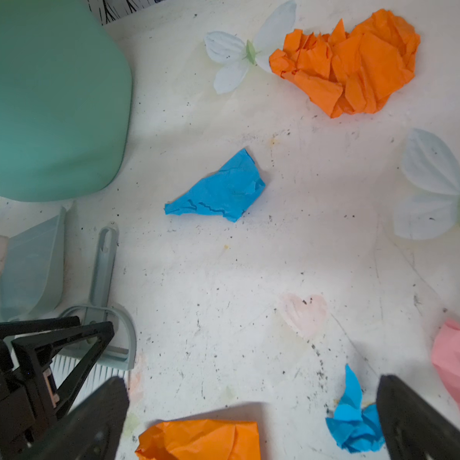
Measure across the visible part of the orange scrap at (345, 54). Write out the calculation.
Physical span ≈ 7.6 cm
Opposite edges: (338, 22), (359, 112)
Apparent span = √((359 − 338)² + (112 − 22)²) = 92 px
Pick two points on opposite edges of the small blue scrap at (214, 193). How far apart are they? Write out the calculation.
Physical span ≈ 5.0 cm
Opposite edges: (203, 178), (234, 222)
Apparent span = √((234 − 203)² + (222 − 178)²) = 54 px
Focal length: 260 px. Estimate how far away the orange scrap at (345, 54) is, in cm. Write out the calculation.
Depth = focal length × physical span / apparent span = 260 × 7.6 / 92 = 21.5 cm
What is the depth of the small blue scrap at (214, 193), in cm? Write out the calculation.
Depth = focal length × physical span / apparent span = 260 × 5.0 / 54 = 24.1 cm
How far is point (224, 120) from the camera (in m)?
0.263
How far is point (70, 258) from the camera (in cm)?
29.4
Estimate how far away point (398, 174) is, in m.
0.201
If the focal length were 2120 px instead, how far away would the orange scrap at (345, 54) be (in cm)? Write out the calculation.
Depth = focal length × physical span / apparent span = 2120 × 7.6 / 92 = 175.1 cm
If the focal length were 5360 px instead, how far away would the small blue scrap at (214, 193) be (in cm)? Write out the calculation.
Depth = focal length × physical span / apparent span = 5360 × 5.0 / 54 = 496.3 cm
